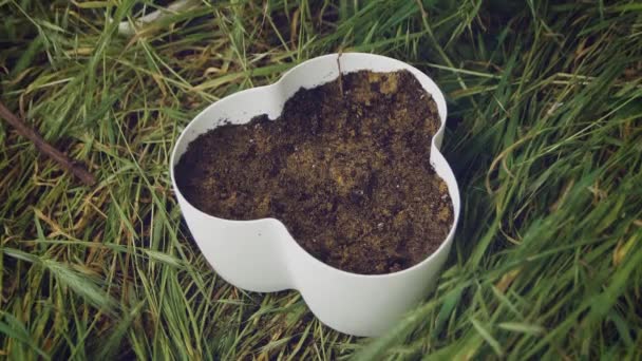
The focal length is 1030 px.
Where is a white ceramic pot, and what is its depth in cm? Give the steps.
Position in the image: (271, 239)
Opposite edges: (252, 89), (364, 334)
Size in the image = sqrt((364 - 252)**2 + (334 - 89)**2) = 269 px
True size ~ 17.3 cm
Distance from the camera = focal length * true size / size in the image = 1030 * 17.3 / 269 = 66.2 cm
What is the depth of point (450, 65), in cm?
75.5
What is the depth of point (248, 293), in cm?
71.7
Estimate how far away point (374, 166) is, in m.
0.693
